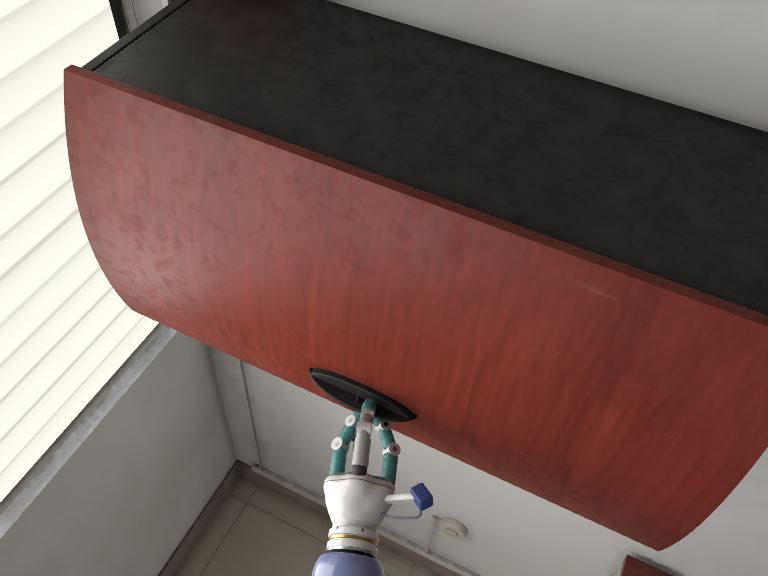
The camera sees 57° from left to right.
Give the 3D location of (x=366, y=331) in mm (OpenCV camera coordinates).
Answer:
(-21, 51, 839)

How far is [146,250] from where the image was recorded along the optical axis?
3.073 feet

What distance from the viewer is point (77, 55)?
3.630ft

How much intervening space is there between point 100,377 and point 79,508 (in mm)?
357

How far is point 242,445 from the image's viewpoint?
232.1 centimetres

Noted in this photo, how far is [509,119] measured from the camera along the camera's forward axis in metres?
0.828

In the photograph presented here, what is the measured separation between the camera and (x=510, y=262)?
70.8 centimetres

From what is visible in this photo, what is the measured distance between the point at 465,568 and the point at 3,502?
1369 mm

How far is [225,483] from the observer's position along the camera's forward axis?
239.3 cm

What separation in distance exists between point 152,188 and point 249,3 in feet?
0.995

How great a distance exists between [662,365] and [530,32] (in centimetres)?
44.6

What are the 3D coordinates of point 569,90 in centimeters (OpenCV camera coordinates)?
(22.7, -24.2, 87.0)

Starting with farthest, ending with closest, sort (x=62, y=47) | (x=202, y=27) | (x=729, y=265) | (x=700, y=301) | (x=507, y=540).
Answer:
(x=507, y=540)
(x=62, y=47)
(x=202, y=27)
(x=729, y=265)
(x=700, y=301)

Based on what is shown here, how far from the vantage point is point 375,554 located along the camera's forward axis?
0.824 metres

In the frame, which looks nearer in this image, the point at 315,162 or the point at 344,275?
the point at 315,162

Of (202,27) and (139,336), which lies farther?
(139,336)

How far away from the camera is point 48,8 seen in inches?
40.32

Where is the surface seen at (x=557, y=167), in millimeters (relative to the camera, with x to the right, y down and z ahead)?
(190, -132, 777)

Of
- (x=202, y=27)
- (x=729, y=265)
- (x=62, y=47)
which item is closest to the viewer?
(x=729, y=265)

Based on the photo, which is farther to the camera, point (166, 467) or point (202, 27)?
point (166, 467)

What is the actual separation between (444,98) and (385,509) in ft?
1.623

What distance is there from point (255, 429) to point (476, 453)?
1.361 meters

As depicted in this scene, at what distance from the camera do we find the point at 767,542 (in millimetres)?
1400
